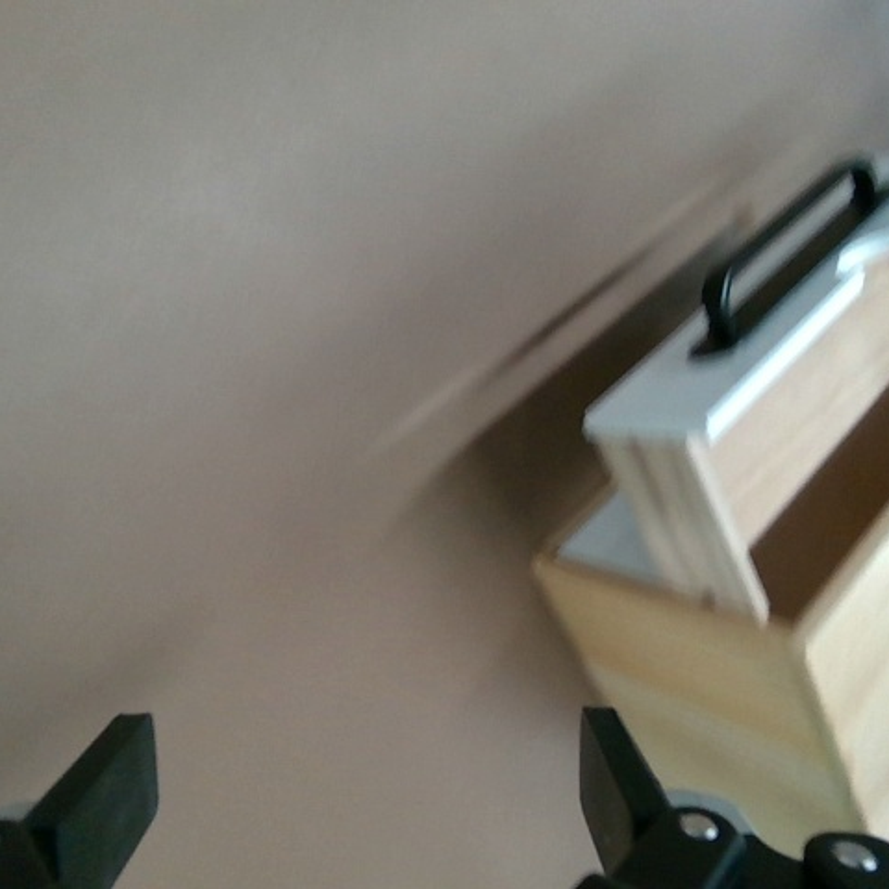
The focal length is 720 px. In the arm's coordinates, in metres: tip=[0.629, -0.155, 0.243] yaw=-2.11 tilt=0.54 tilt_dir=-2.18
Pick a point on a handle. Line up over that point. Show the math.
Handle: at (730, 325)
Spot straight below the gripper: (152, 524)
Error right in the image ≈ 0.265 m
Error up in the image ≈ 0.099 m
Image right, in the arm's axes = (cos(yaw), sin(yaw)) = (cos(-2.11), sin(-2.11)) = (-0.513, -0.858)
Image up, in the arm's axes = (-sin(yaw), cos(yaw)) = (0.858, -0.513)
Move = error right × image right + error up × image up = 0.265 × (-0.513, -0.858) + 0.099 × (0.858, -0.513) = (-0.051, -0.278) m
Goal = tip + move = (0.629, -0.155) + (-0.051, -0.278) = (0.578, -0.433) m
Distance to move = √((-0.051)² + (-0.278)²) = 0.283 m
Lined up to begin with (within 0.02 m)? 0.283 ≥ 0.02, so no
